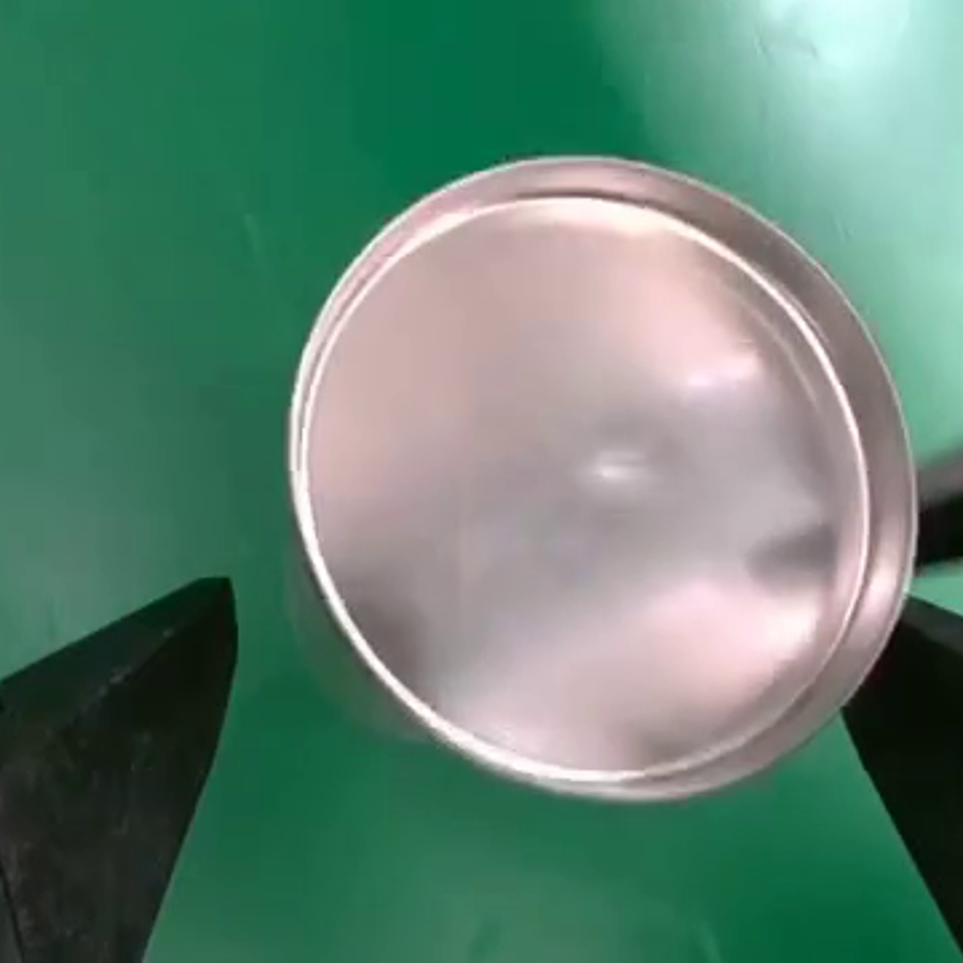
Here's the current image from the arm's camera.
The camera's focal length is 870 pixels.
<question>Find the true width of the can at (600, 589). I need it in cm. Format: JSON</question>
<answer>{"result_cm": 6}</answer>
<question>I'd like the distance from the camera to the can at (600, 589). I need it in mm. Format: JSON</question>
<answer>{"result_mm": 89}</answer>
